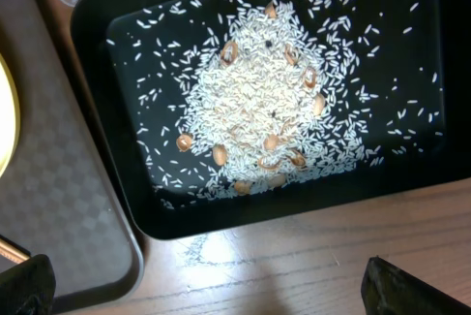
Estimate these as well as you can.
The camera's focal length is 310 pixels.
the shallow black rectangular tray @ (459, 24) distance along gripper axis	17.1 cm
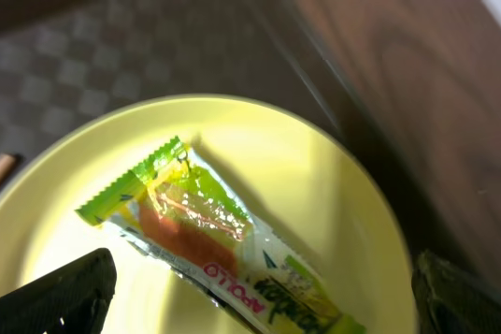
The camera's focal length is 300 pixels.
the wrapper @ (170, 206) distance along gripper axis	4.1 cm
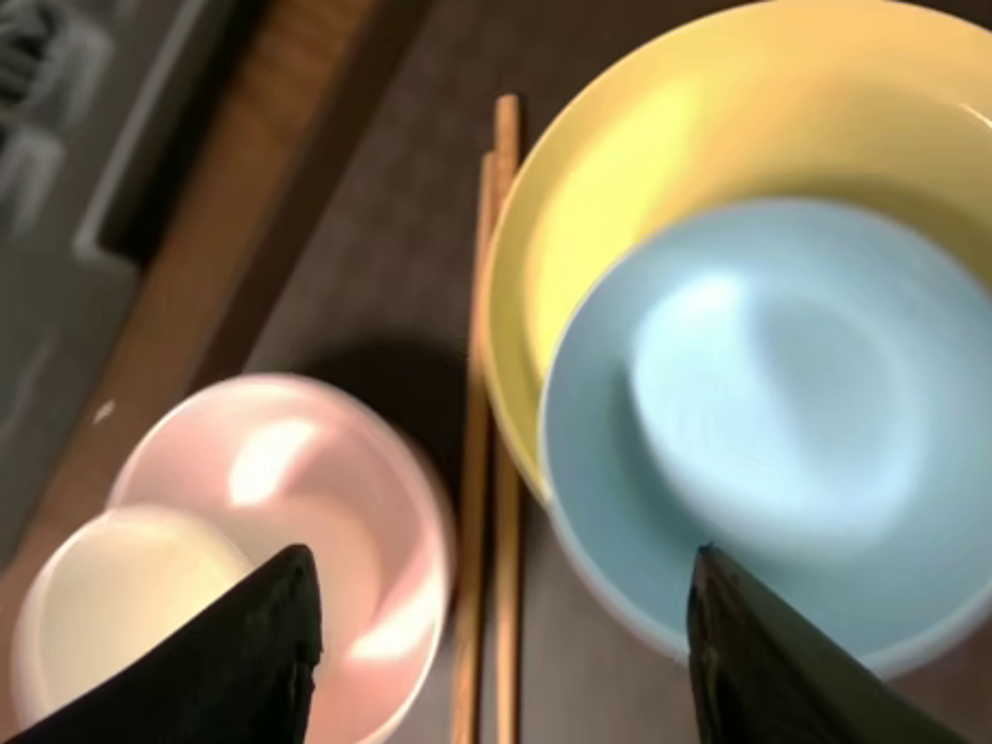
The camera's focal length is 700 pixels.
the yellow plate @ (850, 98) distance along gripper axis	15.1 cm
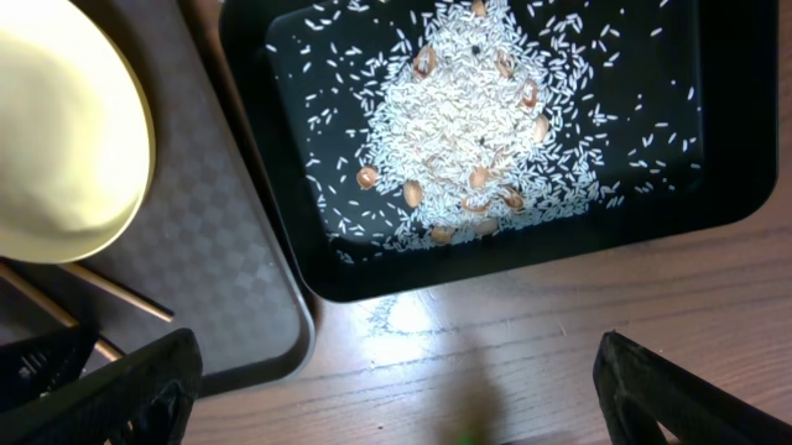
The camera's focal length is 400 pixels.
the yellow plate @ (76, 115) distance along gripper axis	19.8 cm
